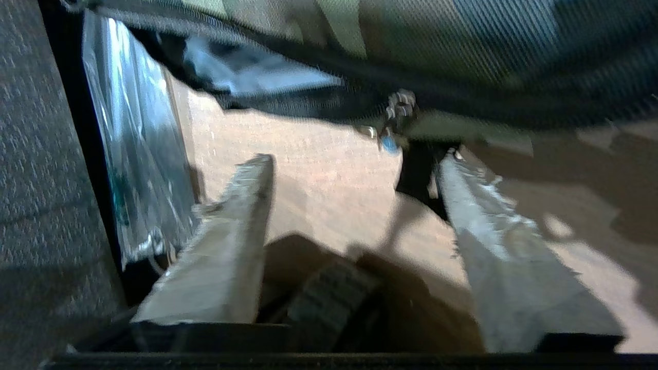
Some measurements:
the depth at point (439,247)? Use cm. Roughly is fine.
The depth is 32 cm.
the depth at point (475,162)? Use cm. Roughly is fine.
The depth is 27 cm.
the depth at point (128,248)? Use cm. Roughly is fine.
The depth is 58 cm.
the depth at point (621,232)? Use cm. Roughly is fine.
The depth is 23 cm.
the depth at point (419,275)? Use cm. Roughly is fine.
The depth is 35 cm.
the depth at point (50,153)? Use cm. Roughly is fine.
The depth is 47 cm.
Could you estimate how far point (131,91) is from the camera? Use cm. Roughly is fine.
48 cm from the camera.
